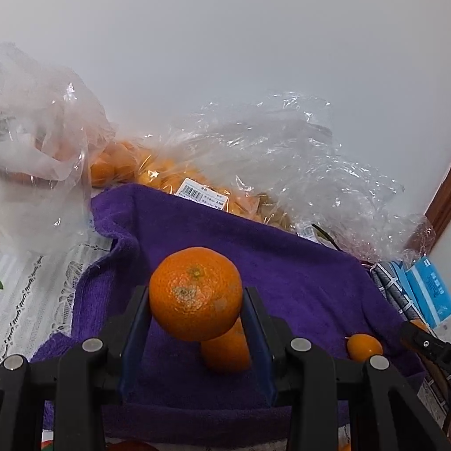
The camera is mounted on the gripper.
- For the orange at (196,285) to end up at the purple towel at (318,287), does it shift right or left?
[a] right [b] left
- [a]
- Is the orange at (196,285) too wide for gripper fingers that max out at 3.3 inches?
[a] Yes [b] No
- [b]
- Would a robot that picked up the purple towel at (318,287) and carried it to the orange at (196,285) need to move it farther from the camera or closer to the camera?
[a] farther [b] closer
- [b]
